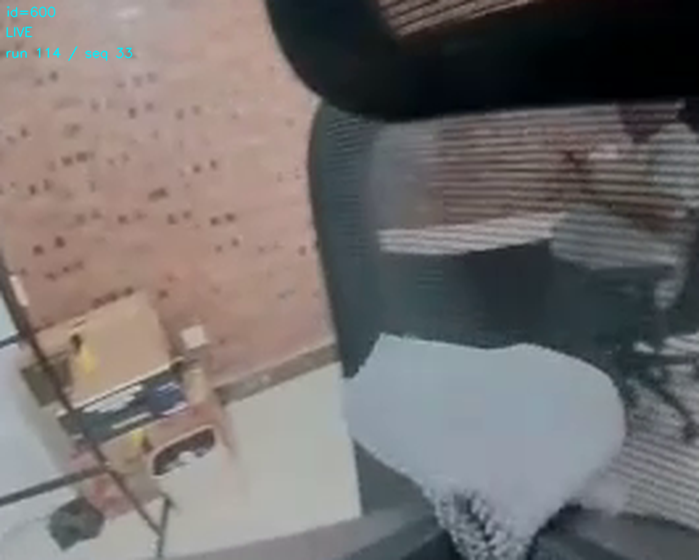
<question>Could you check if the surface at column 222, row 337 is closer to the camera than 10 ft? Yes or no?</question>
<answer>yes</answer>
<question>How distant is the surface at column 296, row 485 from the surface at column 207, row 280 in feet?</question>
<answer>3.1 ft</answer>
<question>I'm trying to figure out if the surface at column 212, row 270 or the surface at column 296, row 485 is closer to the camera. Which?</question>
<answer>the surface at column 296, row 485</answer>
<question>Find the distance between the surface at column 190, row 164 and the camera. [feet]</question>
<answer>5.7 ft</answer>
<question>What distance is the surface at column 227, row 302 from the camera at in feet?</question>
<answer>6.2 ft</answer>
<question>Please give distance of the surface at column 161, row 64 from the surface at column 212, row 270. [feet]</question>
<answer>2.9 ft</answer>
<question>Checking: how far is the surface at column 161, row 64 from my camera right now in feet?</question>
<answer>5.2 ft</answer>
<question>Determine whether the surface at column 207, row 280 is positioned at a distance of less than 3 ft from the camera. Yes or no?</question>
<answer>no</answer>
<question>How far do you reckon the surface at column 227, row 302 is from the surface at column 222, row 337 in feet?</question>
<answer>0.5 ft</answer>
